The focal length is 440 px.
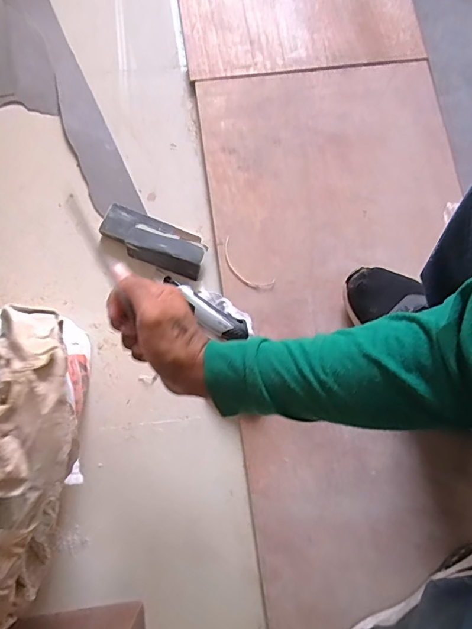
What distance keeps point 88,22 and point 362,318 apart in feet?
2.308

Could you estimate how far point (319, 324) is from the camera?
0.637 m

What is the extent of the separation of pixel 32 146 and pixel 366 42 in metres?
0.611

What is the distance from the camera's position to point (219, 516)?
0.601m

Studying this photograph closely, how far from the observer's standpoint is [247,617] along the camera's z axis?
0.562 meters

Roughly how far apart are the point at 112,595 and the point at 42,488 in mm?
303

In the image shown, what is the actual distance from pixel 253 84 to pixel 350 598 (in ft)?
2.576

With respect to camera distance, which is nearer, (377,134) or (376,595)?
(376,595)

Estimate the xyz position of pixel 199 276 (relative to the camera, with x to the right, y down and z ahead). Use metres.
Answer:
(-0.056, -0.057, 0.664)

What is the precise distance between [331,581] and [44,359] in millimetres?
466

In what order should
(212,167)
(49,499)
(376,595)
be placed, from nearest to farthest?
(49,499) < (376,595) < (212,167)

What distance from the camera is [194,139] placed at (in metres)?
0.730

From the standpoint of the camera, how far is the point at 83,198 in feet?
2.299

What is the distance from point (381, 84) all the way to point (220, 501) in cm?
72.3

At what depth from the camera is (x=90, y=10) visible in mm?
782

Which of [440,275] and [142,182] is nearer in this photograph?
[440,275]

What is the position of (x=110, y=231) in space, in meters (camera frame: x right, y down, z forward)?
(-0.191, -0.127, 0.666)

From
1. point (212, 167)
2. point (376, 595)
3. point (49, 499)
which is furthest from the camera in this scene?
point (212, 167)

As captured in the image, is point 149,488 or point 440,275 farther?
point 149,488

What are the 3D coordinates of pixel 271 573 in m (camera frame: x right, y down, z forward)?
(0.046, 0.335, 0.563)

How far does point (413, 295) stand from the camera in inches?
23.07

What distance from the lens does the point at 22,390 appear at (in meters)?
0.347

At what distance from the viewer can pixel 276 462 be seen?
600 mm
